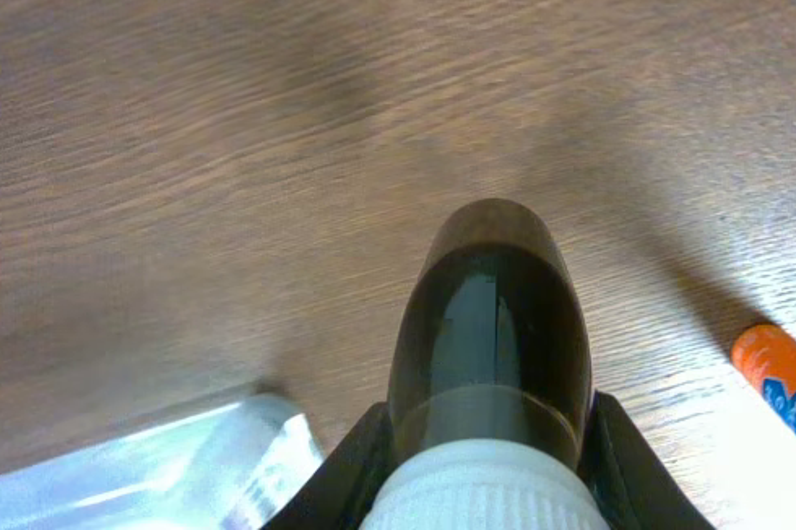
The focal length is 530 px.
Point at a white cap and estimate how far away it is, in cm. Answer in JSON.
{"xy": [481, 483], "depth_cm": 6.0}
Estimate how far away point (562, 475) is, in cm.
6.5
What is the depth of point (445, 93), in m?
0.222
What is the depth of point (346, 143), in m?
0.231
